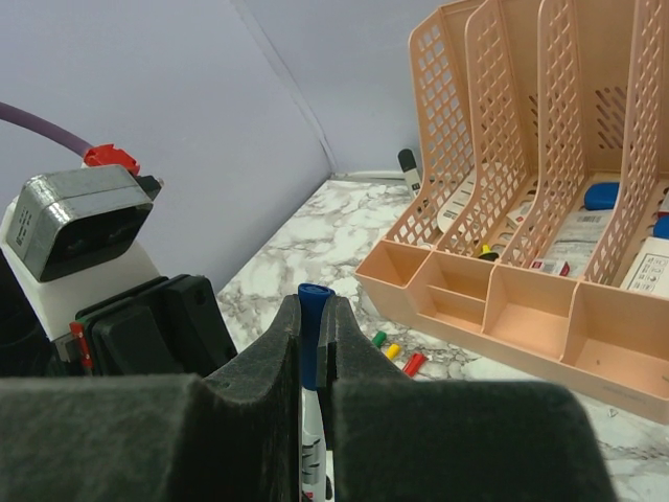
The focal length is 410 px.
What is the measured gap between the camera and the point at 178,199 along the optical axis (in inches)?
29.32

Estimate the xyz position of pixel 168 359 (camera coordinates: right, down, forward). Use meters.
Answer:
(-0.073, 0.046, 0.179)

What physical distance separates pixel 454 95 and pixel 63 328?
1.880ft

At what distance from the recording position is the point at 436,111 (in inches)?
22.28

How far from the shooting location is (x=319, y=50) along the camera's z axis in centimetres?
73.5

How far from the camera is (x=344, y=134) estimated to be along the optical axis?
85.9 cm

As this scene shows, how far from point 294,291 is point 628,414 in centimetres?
47.6

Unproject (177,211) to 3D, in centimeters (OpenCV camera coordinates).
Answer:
(-29.1, -7.5, 75.1)

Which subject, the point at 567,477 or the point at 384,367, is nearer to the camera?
the point at 567,477

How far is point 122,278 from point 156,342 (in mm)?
39

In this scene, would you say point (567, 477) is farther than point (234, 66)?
No

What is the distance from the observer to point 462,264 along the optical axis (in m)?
0.464

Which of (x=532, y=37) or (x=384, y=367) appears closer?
(x=384, y=367)

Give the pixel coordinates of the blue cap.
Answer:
(310,294)

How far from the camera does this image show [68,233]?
147 mm

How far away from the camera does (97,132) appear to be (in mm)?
640

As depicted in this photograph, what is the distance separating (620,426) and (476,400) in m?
0.420

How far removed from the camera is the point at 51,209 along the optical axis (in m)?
0.143
